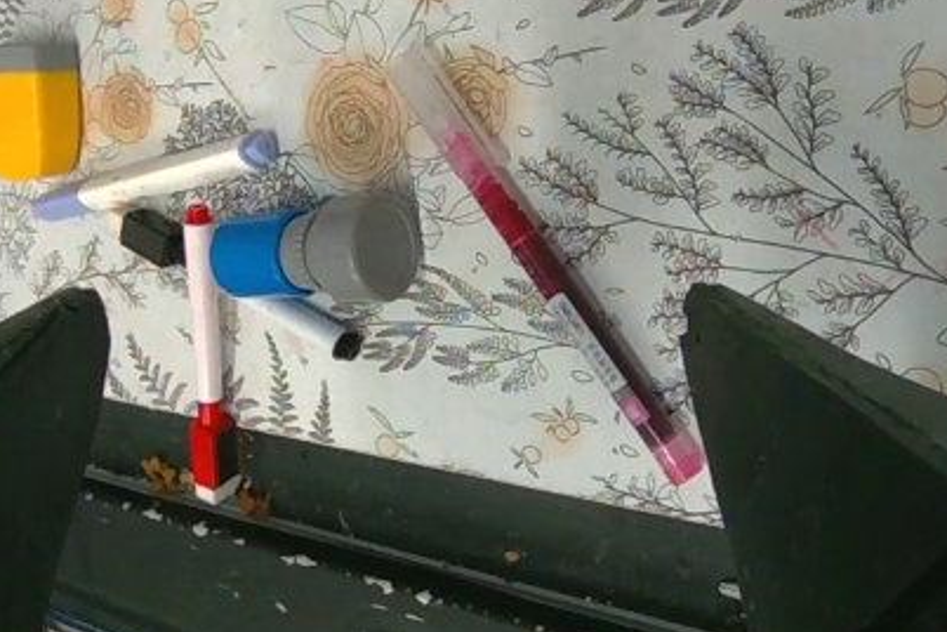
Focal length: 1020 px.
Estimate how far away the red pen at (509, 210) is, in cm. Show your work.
Real size ~ 14.1 cm
Edge pixels: (402, 53), (691, 475)
Size in the image = sqrt((691 - 402)**2 + (475 - 53)**2) = 511 px
Distance from the camera = focal length * real size / size in the image = 1020 * 14.1 / 511 = 28.1 cm
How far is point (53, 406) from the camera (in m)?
0.13
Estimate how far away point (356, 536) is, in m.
0.35
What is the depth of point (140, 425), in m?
0.42
